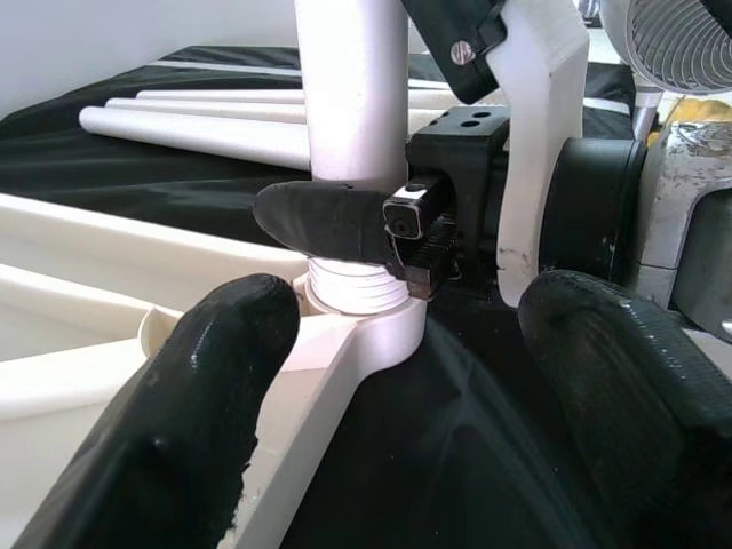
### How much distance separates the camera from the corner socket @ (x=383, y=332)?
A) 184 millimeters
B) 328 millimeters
A)

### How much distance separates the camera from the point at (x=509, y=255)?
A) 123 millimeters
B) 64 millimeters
A)

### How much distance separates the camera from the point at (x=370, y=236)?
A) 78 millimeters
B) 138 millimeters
B)

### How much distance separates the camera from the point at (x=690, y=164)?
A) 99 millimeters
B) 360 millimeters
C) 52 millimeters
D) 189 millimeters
A)

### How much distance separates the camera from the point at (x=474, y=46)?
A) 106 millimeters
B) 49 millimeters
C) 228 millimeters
A)

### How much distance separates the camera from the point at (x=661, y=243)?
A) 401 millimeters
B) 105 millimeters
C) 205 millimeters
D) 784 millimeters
B)

